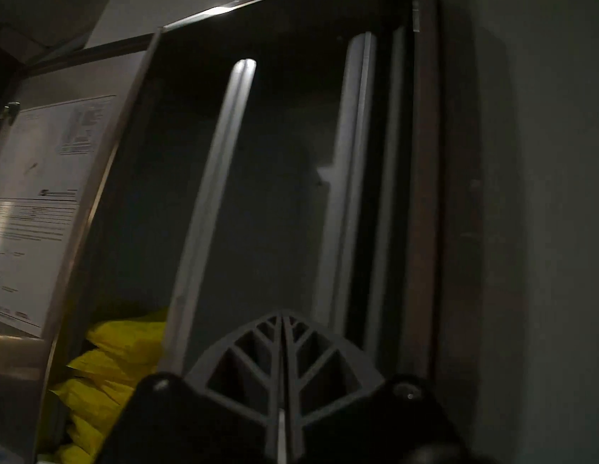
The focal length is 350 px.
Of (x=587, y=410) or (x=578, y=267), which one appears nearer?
(x=587, y=410)

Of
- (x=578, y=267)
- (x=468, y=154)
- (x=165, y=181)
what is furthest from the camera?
(x=165, y=181)

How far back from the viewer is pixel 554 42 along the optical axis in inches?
9.20

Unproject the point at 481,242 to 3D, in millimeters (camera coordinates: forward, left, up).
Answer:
(210, -112, -7)

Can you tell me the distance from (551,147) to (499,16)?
0.130 m

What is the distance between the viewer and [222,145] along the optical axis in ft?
0.952

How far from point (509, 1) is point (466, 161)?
6.46 inches

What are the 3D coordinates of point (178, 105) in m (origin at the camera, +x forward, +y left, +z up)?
(0.385, 0.141, 0.147)

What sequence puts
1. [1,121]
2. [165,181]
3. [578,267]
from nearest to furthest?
[578,267] → [165,181] → [1,121]

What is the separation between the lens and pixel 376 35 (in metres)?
0.272

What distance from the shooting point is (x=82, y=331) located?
276 millimetres

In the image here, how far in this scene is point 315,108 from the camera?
1.196 ft

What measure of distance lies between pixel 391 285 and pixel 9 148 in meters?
0.510

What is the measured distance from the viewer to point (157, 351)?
0.816ft

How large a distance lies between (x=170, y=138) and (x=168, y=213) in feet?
0.284

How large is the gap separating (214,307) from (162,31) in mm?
304

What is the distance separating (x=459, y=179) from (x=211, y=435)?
0.712 ft

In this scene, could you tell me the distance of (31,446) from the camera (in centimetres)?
23.9

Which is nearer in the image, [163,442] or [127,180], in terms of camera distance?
[163,442]

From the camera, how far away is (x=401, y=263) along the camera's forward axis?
0.198 metres

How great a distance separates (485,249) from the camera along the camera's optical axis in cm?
20.9

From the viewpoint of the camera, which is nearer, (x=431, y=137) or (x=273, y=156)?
(x=431, y=137)

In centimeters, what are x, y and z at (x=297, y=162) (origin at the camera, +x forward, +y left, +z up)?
(34.8, 0.2, 7.0)
